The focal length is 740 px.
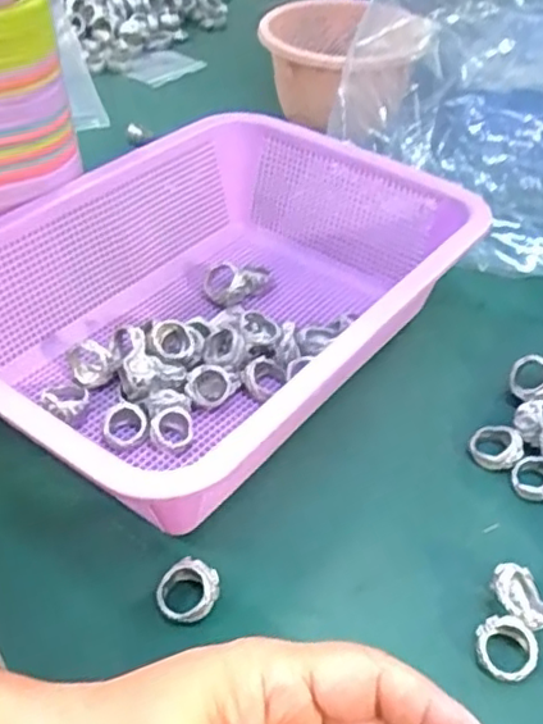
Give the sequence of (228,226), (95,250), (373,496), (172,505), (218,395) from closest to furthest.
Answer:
(172,505) < (373,496) < (218,395) < (95,250) < (228,226)

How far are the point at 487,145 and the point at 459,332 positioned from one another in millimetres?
188

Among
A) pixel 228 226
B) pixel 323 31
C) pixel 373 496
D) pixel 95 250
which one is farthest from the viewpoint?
pixel 323 31

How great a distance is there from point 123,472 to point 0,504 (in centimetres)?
12.1

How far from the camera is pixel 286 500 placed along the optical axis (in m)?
0.39

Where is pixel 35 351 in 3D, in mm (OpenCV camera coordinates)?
(-146, -6, 459)

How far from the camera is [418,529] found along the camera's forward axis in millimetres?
375

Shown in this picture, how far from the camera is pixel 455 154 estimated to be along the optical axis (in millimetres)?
584

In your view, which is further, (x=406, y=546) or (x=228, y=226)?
(x=228, y=226)

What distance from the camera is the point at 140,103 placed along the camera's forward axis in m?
0.79

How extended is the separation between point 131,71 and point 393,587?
2.116 ft

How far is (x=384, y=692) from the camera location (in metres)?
0.22

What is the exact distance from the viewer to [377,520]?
0.38 metres

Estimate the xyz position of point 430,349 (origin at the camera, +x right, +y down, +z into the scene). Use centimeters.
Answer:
(10.5, -0.8, 48.2)

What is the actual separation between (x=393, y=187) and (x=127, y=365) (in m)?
0.22

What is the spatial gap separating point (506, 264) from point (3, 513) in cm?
36.6

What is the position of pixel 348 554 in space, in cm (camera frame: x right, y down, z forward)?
(3.9, 9.6, 36.6)

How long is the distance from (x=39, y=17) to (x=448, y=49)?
380mm

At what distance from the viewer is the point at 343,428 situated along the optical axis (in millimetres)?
420

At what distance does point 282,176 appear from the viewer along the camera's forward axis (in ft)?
1.78

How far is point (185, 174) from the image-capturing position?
52.2 centimetres

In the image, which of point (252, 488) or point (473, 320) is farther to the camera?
point (473, 320)

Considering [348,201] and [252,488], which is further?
[348,201]
